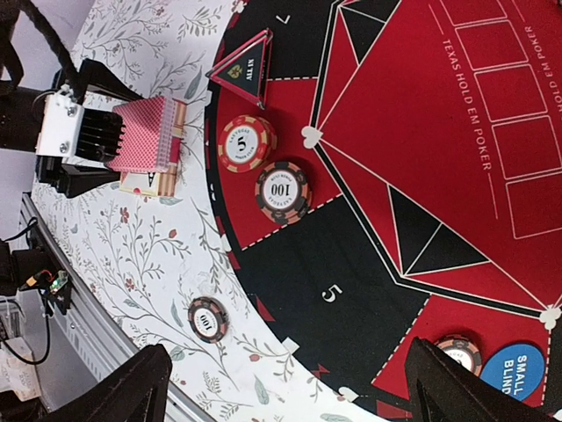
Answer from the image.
how much further is the surface at (x=207, y=133) than the surface at (x=369, y=144) from the cam
(in centimeters) Leave out the unit.
5.8

At what distance from the camera does the surface at (x=500, y=379) appear (centimeters)? Leave out the unit.
14.0

closer one? the surface at (x=502, y=247) / the surface at (x=313, y=361)
surface at (x=502, y=247)

How far does the camera sit from the surface at (x=213, y=380) (centimeters)? Leave out the unit.
24.5

